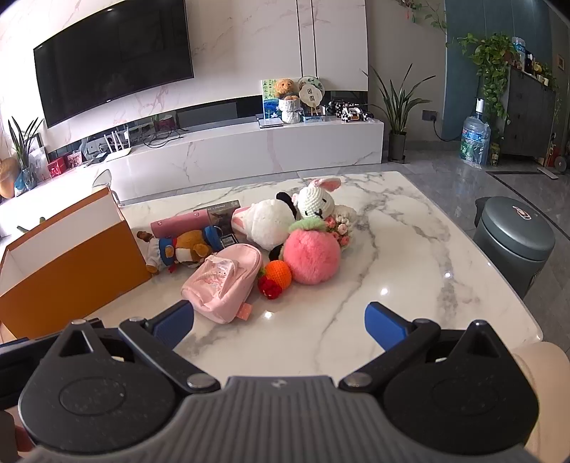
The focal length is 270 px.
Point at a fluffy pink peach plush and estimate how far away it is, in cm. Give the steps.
Pixel: (311, 253)
Edges: (282, 255), (339, 259)
Span in the image = √((339 - 282)² + (259 - 255)²) = 57 px
Actual span ≈ 8.2 cm
Distance from the camera = focal length × actual span / span in the image = 270 × 8.2 / 57 = 38.8 cm
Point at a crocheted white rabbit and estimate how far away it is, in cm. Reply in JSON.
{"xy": [313, 199], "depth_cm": 39.6}
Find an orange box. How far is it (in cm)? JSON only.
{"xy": [80, 259], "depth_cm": 31.3}
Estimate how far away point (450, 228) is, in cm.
46.6
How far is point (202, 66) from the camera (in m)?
1.42
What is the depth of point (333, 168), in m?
1.71
